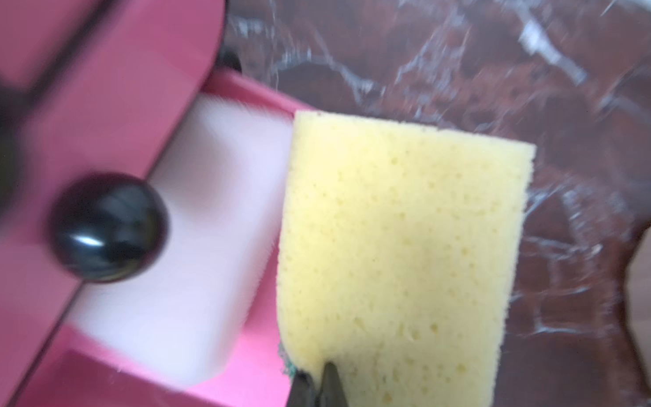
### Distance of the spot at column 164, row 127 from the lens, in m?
About 0.112 m.

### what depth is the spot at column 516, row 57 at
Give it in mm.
About 250 mm.

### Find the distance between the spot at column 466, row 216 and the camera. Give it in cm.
About 7.8 cm.

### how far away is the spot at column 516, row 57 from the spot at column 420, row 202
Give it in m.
About 0.243 m.

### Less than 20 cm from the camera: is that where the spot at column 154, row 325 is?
Yes.

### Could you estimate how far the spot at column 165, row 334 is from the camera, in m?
About 0.123 m.

